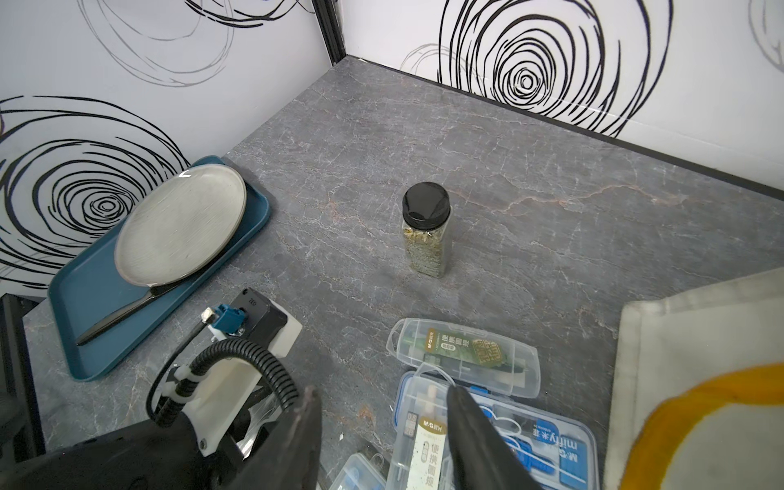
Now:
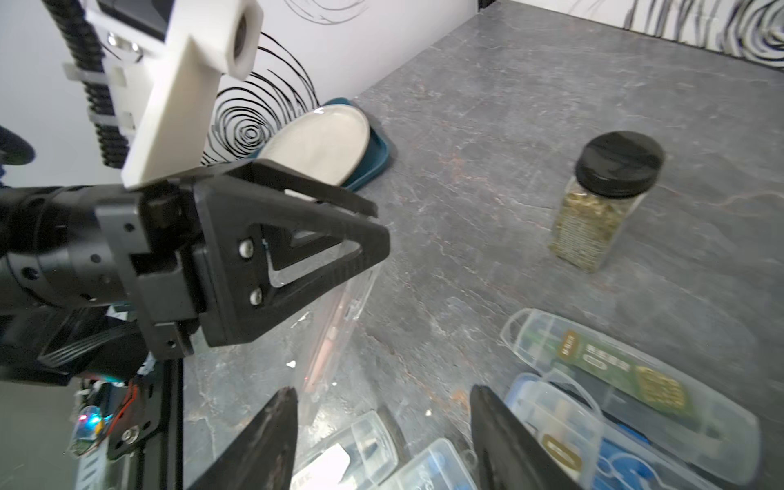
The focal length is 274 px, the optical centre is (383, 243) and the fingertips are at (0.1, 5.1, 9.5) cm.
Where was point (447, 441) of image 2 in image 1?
[358, 454]
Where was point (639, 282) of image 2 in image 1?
[469, 276]
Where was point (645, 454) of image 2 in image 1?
[486, 401]
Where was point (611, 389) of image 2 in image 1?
[461, 363]
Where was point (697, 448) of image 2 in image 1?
[512, 383]
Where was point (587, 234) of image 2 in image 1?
[425, 254]
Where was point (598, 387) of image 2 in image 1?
[454, 364]
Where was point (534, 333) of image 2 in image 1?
[409, 338]
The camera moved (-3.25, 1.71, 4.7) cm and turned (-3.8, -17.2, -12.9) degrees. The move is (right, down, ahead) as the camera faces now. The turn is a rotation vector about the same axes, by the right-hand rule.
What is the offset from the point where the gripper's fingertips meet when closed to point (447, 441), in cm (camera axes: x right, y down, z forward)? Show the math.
In image 1: (358, 454)
Lens distortion: small, but non-square pixels can throw off triangulation
Depth by eye ≈ 20.8 cm
Right of the camera ≈ 4.8 cm
Down from the camera ≈ 14.0 cm
From the fingertips = (right, down, depth) - fingertips = (4.8, 14.0, 20.8) - (0.1, 5.1, 9.5) = (4.7, 8.9, 11.3) cm
Between the fingers? no
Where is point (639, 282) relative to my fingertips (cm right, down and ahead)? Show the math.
In image 1: (469, 276)
Lens distortion: small
With the camera's turn undone = (469, 276) rotated by (3.8, 17.2, 12.9) degrees = (560, 292)
Shift in x = 560 - 639 = -79 px
Pixels from centre = 560 - 383 = 177 px
Depth = (focal length * move right - pixels from centre * move ahead) / shift = (274 * (-3.25) - 177 * 4.7) / (-79) = (-890.5 - 831.9) / (-79) = -1722.4 / (-79) = 21.8 cm
Right of the camera ≈ 20.4 cm
Down from the camera ≈ 2.9 cm
From the fingertips = (right, down, depth) - fingertips = (20.4, 2.9, 21.8) - (0.1, 5.1, 9.5) = (20.3, -2.2, 12.3) cm
Between the fingers? no
